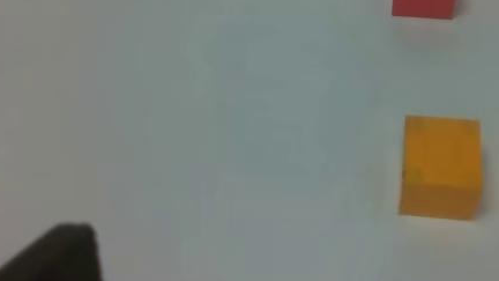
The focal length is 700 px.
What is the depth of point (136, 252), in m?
0.36
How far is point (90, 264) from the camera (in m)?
0.11
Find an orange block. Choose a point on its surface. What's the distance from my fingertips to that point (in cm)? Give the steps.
Where the fingertips would meet: at (335, 246), depth ≈ 12.0 cm
Orange block: at (442, 169), depth ≈ 35.6 cm
Ahead = object depth - fingertip depth = 35.6 - 12.0 = 23.6 cm
Right of the fingertips ≈ 5.9 cm
Down from the fingertips ≈ 2.0 cm
Distance = √(ahead² + right² + down²) = √(23.6² + 5.9² + 2.0²) = 24.4 cm
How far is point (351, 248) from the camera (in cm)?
36.7
